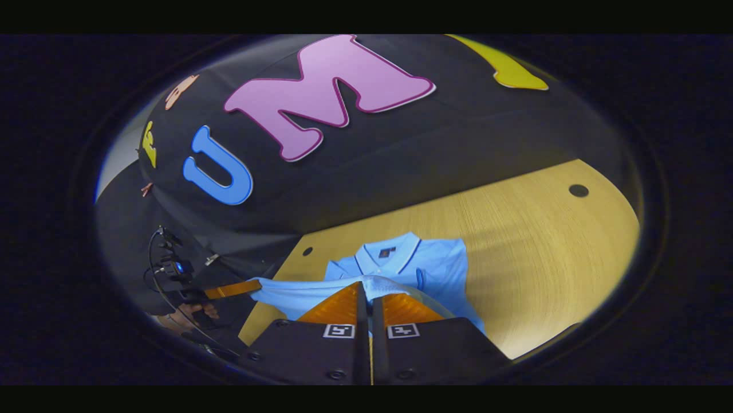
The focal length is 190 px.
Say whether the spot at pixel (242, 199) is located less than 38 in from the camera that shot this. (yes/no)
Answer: Yes
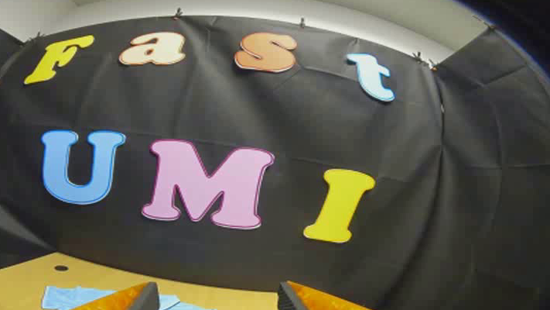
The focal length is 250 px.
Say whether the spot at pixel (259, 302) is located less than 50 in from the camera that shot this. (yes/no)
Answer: Yes
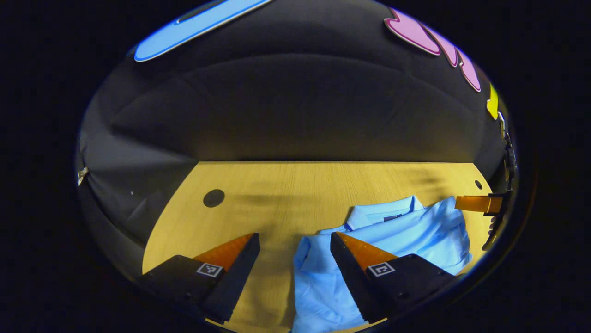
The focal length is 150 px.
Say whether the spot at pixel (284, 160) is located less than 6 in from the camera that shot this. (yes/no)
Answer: No
